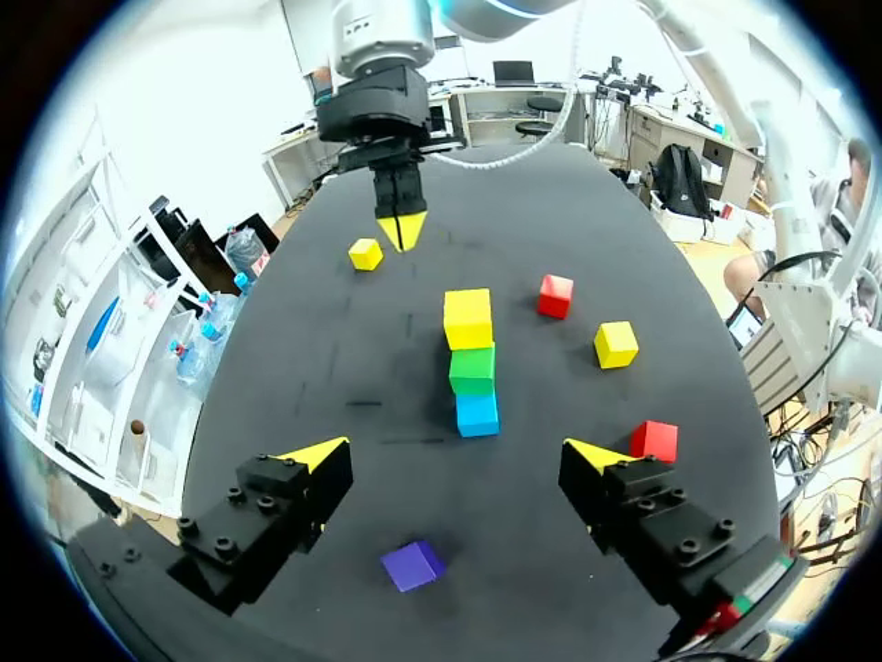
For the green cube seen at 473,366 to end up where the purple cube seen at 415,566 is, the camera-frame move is 1.5 in left, 5.2 in down and 1.9 in back.
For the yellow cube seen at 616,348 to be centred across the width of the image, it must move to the left.
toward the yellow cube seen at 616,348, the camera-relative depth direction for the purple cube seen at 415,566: farther
